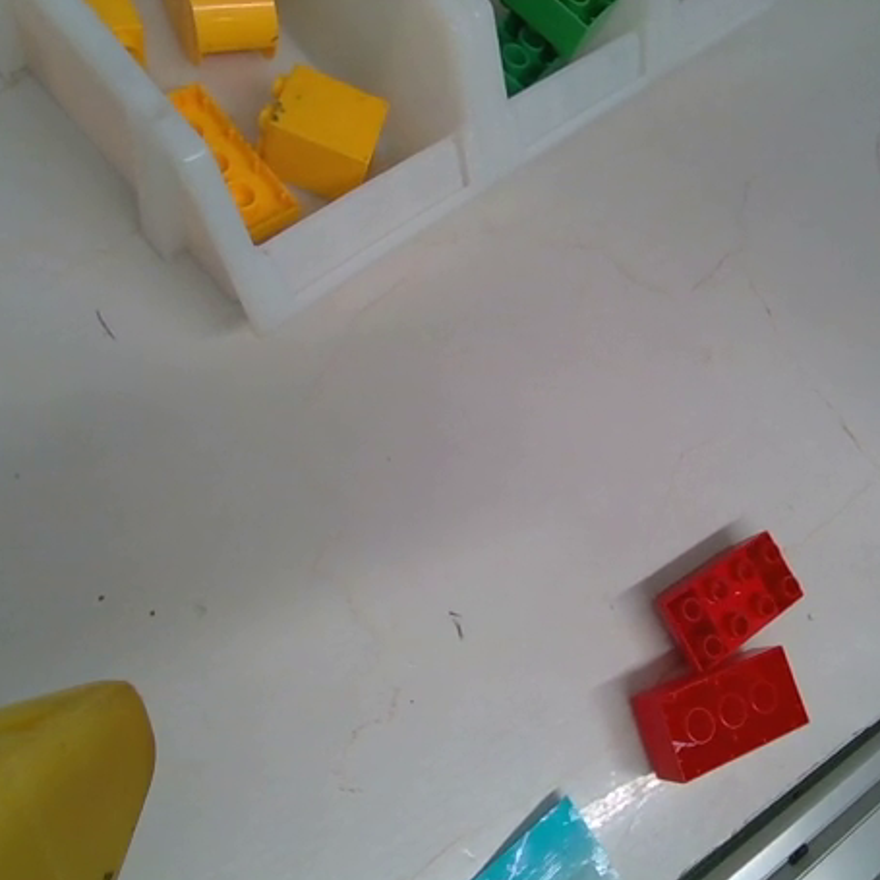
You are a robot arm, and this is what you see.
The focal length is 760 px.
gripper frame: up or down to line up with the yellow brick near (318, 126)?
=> up
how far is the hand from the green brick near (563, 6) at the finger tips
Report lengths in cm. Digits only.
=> 32
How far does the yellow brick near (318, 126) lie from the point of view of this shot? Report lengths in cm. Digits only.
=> 28
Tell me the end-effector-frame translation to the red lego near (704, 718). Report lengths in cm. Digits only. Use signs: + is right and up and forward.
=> [7, -15, 14]
